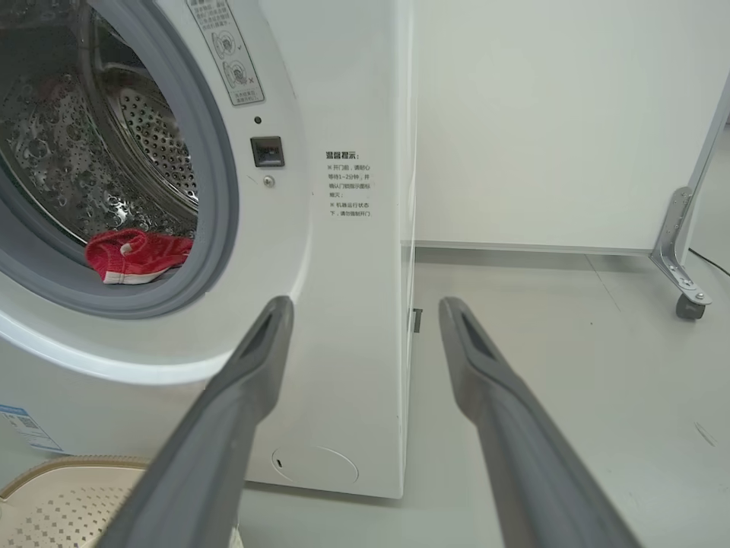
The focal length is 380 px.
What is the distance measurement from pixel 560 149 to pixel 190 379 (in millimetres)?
768

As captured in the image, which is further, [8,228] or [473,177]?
[473,177]

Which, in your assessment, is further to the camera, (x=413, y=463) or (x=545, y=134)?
(x=545, y=134)

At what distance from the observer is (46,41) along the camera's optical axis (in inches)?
17.28

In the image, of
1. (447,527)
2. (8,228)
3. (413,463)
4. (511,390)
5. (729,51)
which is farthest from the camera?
(729,51)

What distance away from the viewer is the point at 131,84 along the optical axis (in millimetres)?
559

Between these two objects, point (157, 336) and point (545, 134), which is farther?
point (545, 134)

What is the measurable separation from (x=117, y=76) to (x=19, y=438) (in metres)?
0.60

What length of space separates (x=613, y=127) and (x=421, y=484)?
717 mm

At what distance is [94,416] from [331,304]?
0.37 metres

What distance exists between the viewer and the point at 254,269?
12.03 inches

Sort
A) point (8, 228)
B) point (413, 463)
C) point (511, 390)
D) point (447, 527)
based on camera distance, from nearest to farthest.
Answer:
1. point (511, 390)
2. point (8, 228)
3. point (447, 527)
4. point (413, 463)

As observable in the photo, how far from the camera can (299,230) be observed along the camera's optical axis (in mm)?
278

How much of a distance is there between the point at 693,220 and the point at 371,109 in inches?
35.92

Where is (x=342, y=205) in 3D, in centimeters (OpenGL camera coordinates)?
(-1.5, 4.5, -24.6)

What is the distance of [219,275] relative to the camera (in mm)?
315

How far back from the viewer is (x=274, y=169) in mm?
256

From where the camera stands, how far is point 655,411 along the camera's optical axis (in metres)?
0.58

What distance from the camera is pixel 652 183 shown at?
764 mm

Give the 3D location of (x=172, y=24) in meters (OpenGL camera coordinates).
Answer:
(-0.114, 0.148, -0.212)

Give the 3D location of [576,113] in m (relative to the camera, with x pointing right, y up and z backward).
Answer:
(0.399, 0.303, -0.708)

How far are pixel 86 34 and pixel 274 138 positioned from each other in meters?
0.50

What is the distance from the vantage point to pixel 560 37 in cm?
64.2
